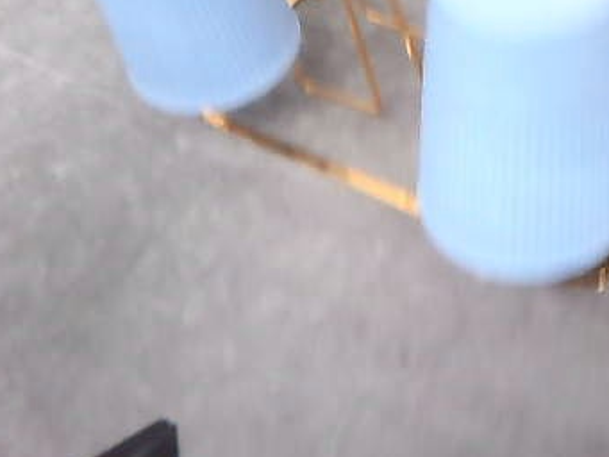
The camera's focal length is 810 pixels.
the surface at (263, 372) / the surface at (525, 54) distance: 0.18 metres
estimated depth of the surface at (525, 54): 0.22 metres
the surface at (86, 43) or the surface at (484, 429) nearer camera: the surface at (484, 429)
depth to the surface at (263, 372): 0.34 metres
